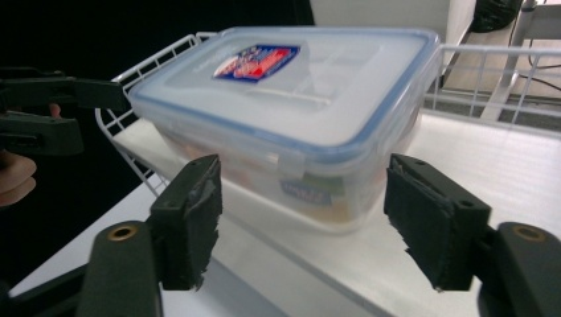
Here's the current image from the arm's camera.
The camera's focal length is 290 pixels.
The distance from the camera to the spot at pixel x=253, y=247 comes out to 38.9 centimeters.
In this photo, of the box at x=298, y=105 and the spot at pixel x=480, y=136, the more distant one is the spot at pixel x=480, y=136.
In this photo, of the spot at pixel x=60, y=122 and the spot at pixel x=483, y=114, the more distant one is the spot at pixel x=483, y=114.
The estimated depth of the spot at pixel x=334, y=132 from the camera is 12.8 centimeters.
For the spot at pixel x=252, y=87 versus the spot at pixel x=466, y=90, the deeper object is the spot at pixel x=466, y=90.
